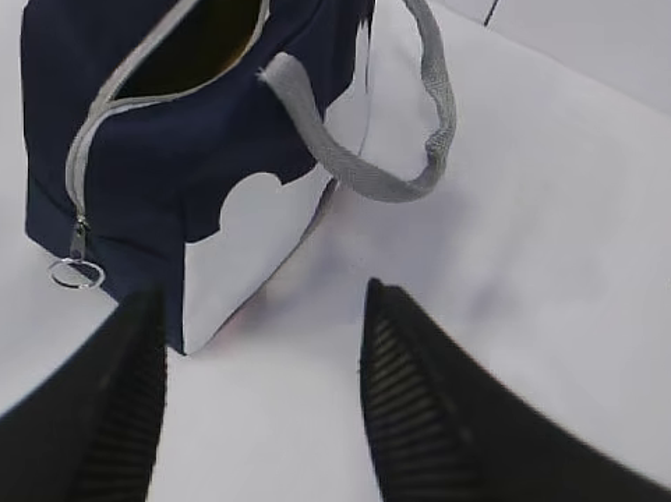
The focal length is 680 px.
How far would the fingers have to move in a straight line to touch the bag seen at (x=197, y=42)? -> 10.1 inches
